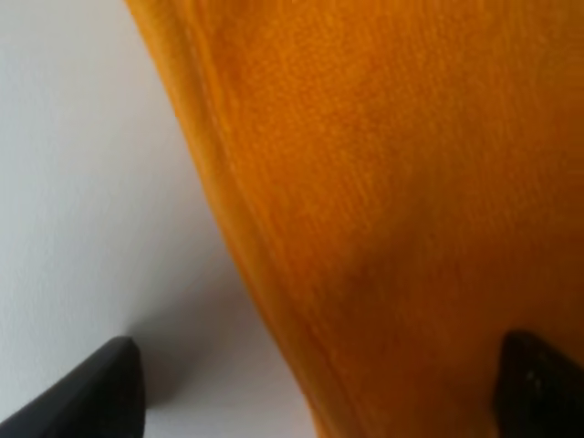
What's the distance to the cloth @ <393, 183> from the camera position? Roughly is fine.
0.10 m

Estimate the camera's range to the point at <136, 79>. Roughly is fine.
0.09 m

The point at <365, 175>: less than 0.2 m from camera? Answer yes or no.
yes

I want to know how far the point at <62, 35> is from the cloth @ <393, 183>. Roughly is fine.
0.06 m

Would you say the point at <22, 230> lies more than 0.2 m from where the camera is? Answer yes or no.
no

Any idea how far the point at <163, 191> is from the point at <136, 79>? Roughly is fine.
0.02 m

